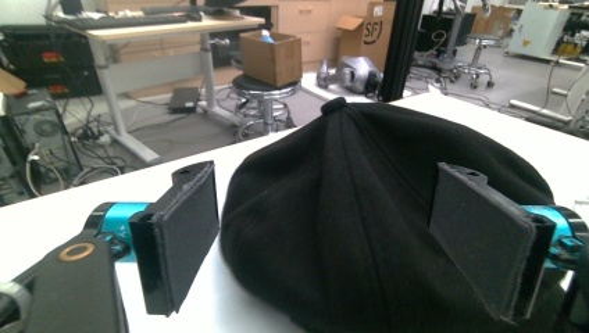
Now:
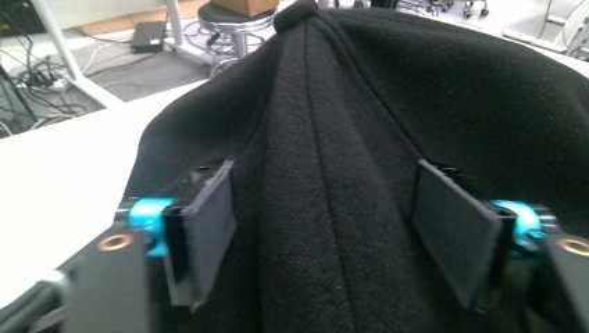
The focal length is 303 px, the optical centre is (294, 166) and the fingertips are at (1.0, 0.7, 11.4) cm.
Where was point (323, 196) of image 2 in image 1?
[356, 206]
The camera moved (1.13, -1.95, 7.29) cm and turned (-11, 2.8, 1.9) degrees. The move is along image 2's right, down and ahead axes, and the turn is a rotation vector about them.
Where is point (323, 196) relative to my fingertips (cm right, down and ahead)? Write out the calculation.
Same point in image 1: (356, 206)
Lens distortion: small
Corrected for the turn = (356, 206) rotated by (11, -2.8, -1.9) degrees = (341, 146)
Parallax in y = 146 - 196 = -50 px
Pixels from centre = 146 - 166 = -20 px
Depth = (focal length * move down - pixels from centre * move ahead) / parallax = (303 * (-1.95) - (-20) * 7.29) / (-50) = (-590.85 - (-145.8)) / (-50) = -445.05 / (-50) = 8.9 cm
Right of the camera = (x - centre x) * depth / focal length = (323 - 294) * 8.9 / 303 = 0.9 cm
Down from the camera = (y - centre y) * depth / focal length = (196 - 166) * 8.9 / 303 = 0.9 cm
Offset = (right, down, depth) - fingertips = (0.9, 0.9, 8.9) - (1.0, 0.7, 11.4) = (-0.1, 0.2, -2.5) cm
Is that point where the fingertips would close? yes
